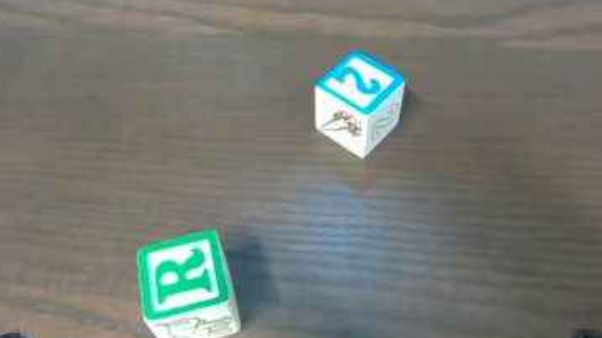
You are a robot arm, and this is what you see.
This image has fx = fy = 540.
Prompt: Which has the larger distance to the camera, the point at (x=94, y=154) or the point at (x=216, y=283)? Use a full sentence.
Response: As for the point at (x=94, y=154) and the point at (x=216, y=283), the farther away is the point at (x=94, y=154).

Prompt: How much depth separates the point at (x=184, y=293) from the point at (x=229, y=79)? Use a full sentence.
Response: The point at (x=229, y=79) is more remote from the camera than the point at (x=184, y=293) by 0.102 m.

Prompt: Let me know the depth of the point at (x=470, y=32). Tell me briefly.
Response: The point at (x=470, y=32) is at a depth of 0.303 m.

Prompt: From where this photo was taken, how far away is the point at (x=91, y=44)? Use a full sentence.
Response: The distance between the lens and the point at (x=91, y=44) is 0.308 m.

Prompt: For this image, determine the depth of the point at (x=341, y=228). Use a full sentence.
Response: The z-distance from the camera to the point at (x=341, y=228) is 0.233 m.

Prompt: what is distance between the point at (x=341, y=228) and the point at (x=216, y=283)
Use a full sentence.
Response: The segment joining the point at (x=341, y=228) and the point at (x=216, y=283) has a length of 0.067 m.

